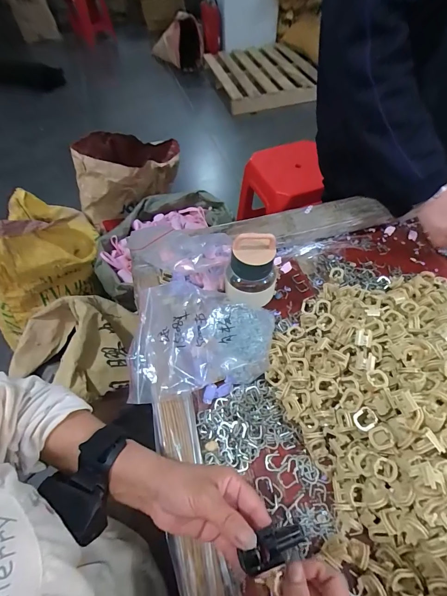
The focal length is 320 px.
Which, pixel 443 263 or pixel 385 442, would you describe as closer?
pixel 385 442

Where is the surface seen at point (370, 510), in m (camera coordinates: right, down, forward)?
(0.155, 0.225, 0.334)

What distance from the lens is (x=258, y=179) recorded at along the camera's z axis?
1.195 m

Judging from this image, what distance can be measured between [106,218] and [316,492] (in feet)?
3.381

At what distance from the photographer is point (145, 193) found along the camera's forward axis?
1.106 m

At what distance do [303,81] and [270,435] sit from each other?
2777 mm

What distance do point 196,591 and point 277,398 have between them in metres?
0.206

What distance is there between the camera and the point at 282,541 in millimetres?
248

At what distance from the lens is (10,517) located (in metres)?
0.213

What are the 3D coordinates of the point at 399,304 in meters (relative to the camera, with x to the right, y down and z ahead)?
(0.251, 0.009, 0.451)

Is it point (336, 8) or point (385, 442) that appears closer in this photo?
point (385, 442)

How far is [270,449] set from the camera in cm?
38.6

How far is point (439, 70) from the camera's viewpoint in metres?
0.411

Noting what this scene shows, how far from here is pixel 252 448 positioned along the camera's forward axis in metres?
0.383

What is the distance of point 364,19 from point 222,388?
484mm

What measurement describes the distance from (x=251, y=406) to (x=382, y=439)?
0.491 ft

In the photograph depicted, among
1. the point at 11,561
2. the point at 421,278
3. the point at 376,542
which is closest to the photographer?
the point at 11,561

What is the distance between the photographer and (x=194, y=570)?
12.21 inches

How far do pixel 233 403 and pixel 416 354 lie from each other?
226mm

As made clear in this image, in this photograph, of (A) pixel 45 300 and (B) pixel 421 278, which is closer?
(B) pixel 421 278

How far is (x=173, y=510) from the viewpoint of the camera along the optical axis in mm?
280

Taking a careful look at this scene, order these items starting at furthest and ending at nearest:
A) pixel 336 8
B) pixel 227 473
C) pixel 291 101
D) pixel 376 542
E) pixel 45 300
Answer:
pixel 291 101, pixel 45 300, pixel 336 8, pixel 376 542, pixel 227 473

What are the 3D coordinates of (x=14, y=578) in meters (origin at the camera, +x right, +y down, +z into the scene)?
(-0.130, 0.175, 0.197)
